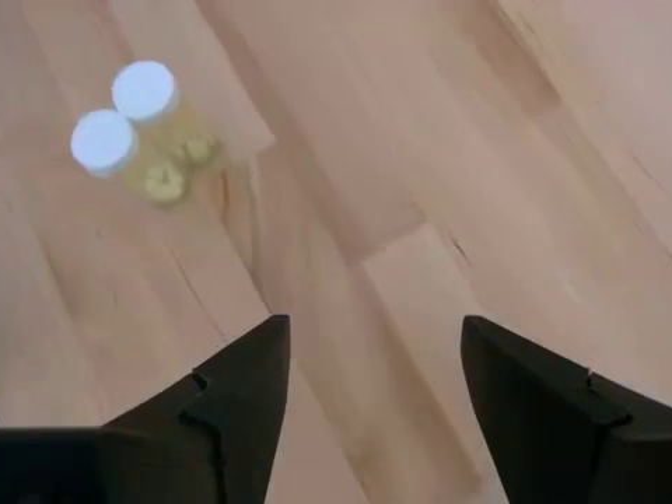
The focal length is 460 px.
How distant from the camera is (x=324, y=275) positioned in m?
0.232

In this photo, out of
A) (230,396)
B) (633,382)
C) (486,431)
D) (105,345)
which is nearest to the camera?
(230,396)

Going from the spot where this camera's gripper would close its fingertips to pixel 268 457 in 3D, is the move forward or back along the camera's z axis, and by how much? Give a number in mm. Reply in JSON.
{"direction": "back", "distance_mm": 22}

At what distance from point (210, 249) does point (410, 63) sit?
14.9 centimetres

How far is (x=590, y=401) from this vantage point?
0.065 m

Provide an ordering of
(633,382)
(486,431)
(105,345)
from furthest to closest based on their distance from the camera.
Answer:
1. (105,345)
2. (633,382)
3. (486,431)

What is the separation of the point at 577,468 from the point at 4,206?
29.7cm

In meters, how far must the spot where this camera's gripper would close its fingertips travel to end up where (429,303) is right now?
0.121

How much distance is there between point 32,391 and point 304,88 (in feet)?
0.699

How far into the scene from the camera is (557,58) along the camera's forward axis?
9.55 inches

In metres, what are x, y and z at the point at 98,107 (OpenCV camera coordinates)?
(-0.137, -0.084, 0.261)

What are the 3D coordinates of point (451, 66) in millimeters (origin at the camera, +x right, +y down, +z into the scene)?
(63, -102, 247)

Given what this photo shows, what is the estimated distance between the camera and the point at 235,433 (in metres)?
0.066

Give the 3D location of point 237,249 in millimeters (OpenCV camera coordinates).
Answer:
(-52, -1, 238)

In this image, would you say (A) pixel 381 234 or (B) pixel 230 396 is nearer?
(B) pixel 230 396

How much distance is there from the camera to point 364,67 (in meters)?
0.251

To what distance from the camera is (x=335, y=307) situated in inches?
8.97

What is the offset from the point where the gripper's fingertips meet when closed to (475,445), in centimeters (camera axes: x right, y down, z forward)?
(5.4, 7.2, 10.2)

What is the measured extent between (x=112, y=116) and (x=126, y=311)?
3.96 inches

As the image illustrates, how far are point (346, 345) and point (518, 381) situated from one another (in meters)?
0.149

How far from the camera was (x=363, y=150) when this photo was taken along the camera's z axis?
0.795 ft

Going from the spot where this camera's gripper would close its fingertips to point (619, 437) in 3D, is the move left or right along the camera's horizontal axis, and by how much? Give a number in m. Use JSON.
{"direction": "right", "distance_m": 0.025}

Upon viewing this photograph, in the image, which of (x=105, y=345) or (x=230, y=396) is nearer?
(x=230, y=396)

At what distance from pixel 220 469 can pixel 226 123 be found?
0.221 m

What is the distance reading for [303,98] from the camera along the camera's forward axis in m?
0.251

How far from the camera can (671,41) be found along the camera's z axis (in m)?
0.239

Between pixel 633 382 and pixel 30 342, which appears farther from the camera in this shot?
pixel 30 342
